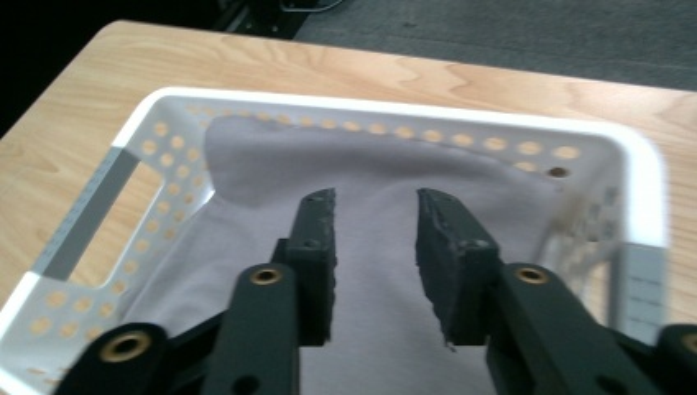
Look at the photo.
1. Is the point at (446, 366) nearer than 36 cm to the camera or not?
Yes.
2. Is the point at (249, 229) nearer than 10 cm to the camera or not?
No.
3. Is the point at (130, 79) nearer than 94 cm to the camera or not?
Yes.
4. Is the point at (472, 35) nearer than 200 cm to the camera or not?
Yes.
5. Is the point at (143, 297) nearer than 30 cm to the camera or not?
Yes.
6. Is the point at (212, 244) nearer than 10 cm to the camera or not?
No.
